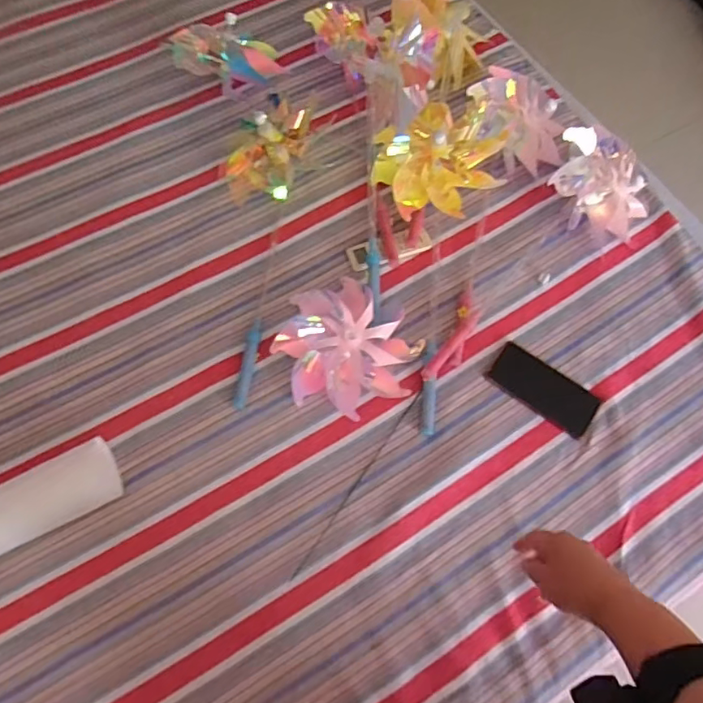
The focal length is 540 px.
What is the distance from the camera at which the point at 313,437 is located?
766 millimetres

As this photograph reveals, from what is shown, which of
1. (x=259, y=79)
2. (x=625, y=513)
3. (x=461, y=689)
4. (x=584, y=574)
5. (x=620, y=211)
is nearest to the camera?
(x=584, y=574)

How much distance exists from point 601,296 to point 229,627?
2.399ft

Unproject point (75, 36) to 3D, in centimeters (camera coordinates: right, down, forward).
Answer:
(-52.4, -59.8, 101.6)

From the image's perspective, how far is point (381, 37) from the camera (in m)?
0.942

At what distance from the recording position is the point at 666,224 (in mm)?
904

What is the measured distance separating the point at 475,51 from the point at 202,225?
617mm

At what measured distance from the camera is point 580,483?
76.1 cm

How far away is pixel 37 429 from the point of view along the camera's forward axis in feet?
2.480

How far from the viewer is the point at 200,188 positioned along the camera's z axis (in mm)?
901

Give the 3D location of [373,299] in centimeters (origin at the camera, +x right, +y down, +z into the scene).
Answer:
(3.4, -8.0, 81.8)

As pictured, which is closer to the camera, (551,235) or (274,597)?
(274,597)

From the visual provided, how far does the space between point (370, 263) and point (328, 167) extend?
0.210 meters

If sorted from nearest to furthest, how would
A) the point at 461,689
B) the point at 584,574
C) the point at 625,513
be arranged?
the point at 584,574
the point at 461,689
the point at 625,513

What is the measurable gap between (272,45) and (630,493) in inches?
37.21

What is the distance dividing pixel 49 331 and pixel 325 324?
426 millimetres

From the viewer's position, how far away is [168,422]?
0.765m

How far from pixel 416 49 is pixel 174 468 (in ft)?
2.494

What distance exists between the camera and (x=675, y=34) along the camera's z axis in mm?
1638

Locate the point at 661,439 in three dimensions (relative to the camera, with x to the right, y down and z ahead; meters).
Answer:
(0.452, 0.129, 0.782)

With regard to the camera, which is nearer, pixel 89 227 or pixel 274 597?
pixel 274 597

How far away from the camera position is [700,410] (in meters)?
0.802

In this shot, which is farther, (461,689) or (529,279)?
(529,279)
